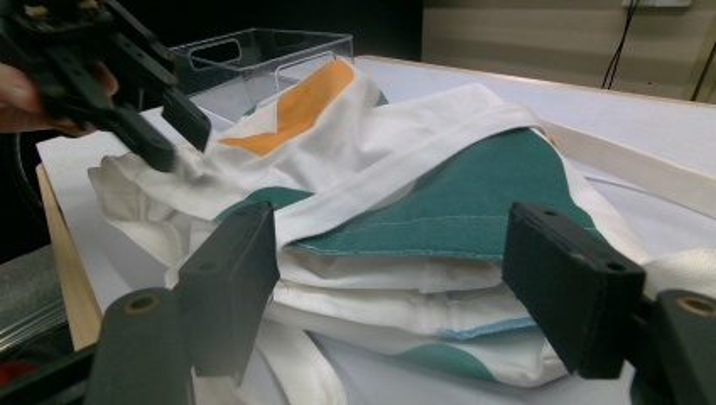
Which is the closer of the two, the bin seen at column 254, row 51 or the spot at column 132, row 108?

the spot at column 132, row 108

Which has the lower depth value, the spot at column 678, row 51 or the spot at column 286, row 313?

the spot at column 286, row 313

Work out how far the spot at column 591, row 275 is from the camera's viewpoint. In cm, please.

6.8 cm

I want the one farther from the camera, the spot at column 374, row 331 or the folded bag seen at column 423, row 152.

the folded bag seen at column 423, row 152

